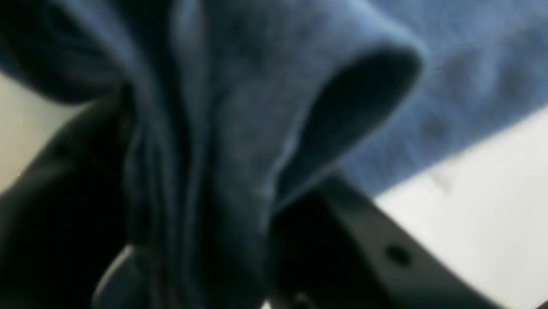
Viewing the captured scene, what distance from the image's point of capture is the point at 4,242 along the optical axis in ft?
0.195

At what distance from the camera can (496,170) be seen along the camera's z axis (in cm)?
23.2

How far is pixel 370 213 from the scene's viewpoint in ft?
0.253

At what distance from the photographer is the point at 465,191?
225mm

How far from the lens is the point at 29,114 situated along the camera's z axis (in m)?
0.116

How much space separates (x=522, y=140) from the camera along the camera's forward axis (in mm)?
234

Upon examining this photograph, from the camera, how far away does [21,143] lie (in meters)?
0.117

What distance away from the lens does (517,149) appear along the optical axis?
234mm

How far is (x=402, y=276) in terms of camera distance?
0.065 metres
